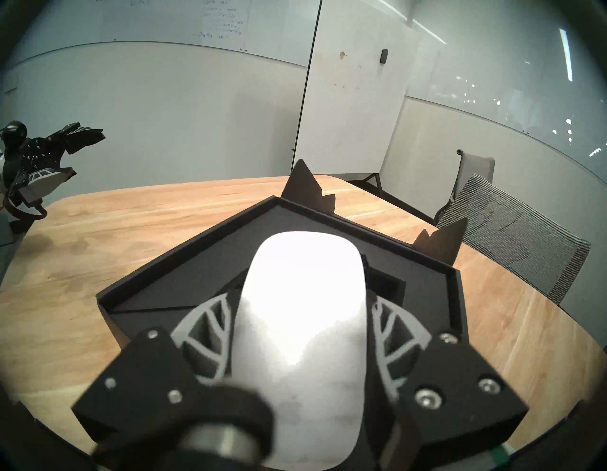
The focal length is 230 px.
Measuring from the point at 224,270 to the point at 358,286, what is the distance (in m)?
0.113

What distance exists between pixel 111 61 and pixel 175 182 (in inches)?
37.59

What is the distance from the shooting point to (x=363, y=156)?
2.380 m

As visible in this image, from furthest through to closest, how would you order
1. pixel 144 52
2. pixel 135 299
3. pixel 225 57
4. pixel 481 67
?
1. pixel 481 67
2. pixel 225 57
3. pixel 144 52
4. pixel 135 299

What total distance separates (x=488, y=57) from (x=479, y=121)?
612 millimetres

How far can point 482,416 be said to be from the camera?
1.58 inches

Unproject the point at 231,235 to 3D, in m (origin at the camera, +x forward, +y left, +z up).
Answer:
(0.218, 0.065, -0.006)

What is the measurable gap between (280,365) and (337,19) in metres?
2.115

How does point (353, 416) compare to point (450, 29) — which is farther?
point (450, 29)

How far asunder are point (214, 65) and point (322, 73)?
0.791 meters

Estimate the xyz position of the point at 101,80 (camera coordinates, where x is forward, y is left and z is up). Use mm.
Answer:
(1139, 1245, 930)

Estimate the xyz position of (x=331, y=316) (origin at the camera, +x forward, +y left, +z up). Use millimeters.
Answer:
(95, -13, -37)

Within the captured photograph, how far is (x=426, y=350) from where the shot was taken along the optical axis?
65 mm

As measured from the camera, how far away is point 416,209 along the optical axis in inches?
99.11

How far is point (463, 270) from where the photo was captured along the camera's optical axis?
508 millimetres

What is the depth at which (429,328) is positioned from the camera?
15.9 centimetres

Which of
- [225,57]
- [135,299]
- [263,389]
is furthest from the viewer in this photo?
[225,57]

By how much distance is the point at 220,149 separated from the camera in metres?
1.825

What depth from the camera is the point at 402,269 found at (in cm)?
21.9

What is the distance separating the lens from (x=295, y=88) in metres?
1.885

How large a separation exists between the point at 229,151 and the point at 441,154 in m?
2.057

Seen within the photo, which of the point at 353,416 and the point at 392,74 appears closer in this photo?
the point at 353,416

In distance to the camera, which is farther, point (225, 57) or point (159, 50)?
point (225, 57)
